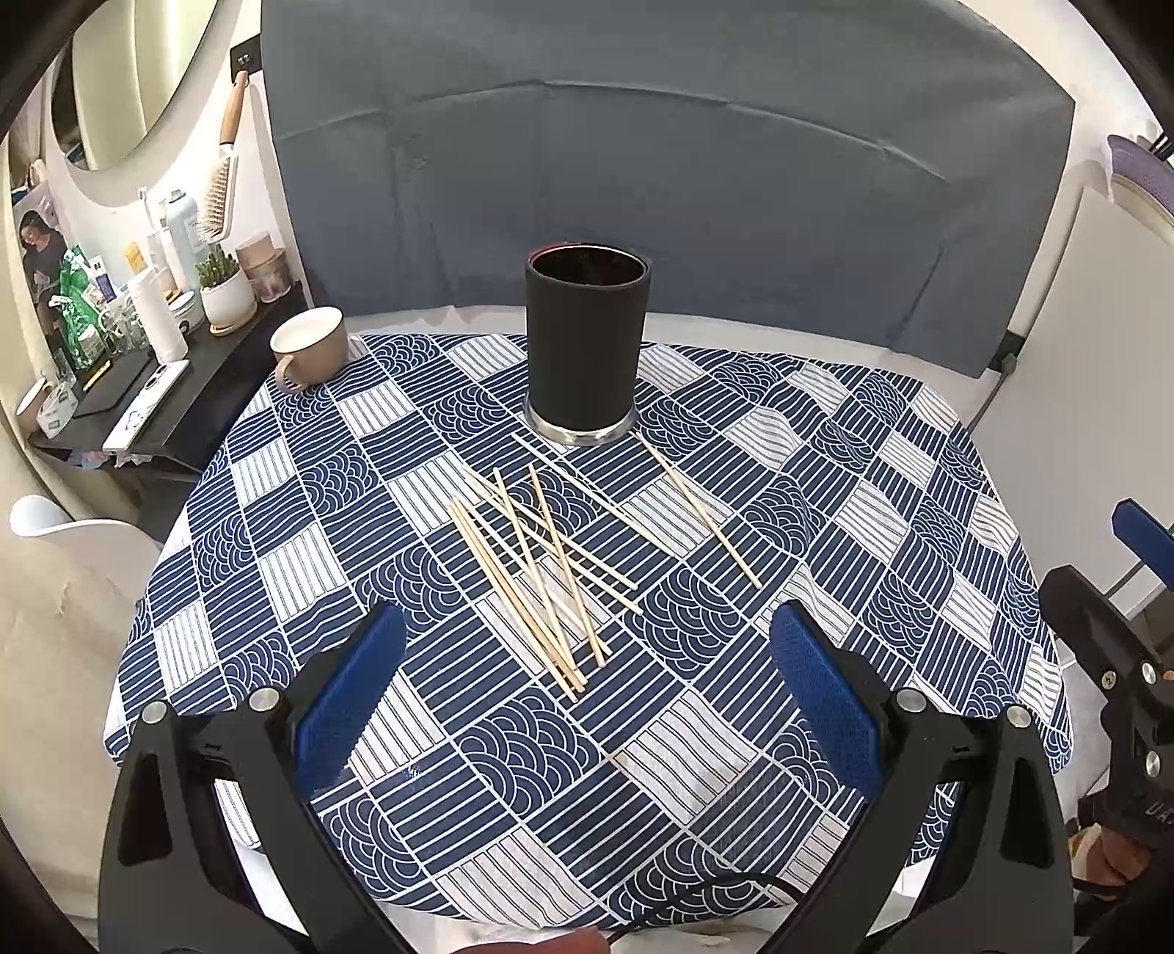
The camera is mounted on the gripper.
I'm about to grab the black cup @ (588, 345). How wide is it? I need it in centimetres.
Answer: My estimate is 9.9cm.
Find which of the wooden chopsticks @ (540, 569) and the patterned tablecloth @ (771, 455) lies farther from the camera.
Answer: The more distant is the patterned tablecloth.
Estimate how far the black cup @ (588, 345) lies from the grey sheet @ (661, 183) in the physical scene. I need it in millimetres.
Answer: Approximately 274mm.
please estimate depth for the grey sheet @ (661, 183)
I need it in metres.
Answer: It's about 0.453m away.
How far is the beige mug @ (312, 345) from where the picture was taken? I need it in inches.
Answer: It's about 17.2in away.
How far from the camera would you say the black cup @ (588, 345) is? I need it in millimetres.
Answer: I'd say 359mm.
